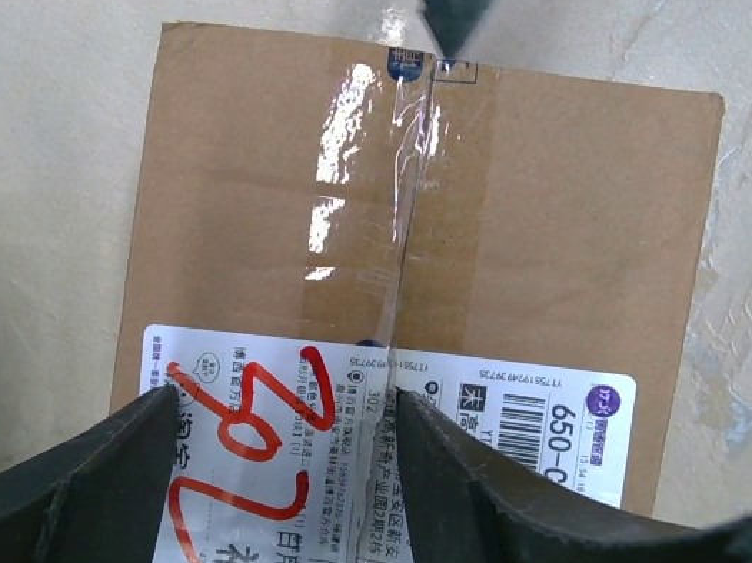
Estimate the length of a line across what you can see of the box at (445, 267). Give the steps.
True span ≈ 14.7 cm
Endpoints: (135, 218), (688, 306)
Span in the image = √((688 - 135)² + (306 - 218)²) = 560 px
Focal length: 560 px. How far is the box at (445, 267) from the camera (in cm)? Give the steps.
Distance from the camera = focal length × true span / span in the image = 560 × 14.7 / 560 = 14.7 cm
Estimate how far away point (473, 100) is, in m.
0.14
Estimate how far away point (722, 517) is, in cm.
23.2
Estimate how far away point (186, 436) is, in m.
0.15
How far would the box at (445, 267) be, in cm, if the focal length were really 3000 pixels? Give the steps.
Distance from the camera = focal length × true span / span in the image = 3000 × 14.7 / 560 = 78.8 cm
